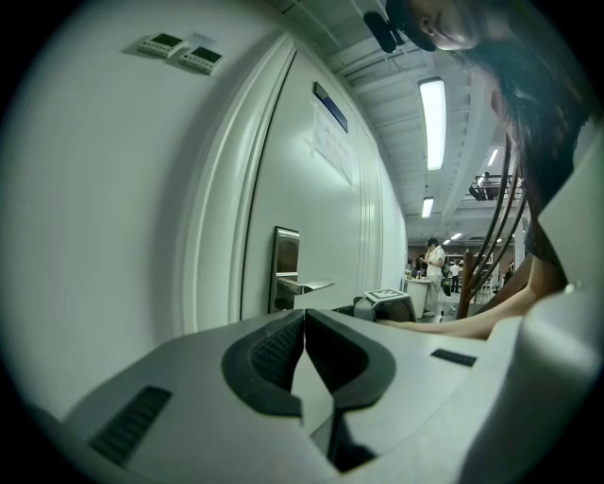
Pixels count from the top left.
### Estimate the distance between the camera and pixel <358, 211>. Tell me briefly.
Maybe 663 millimeters.

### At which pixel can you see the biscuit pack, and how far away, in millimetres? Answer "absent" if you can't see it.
absent

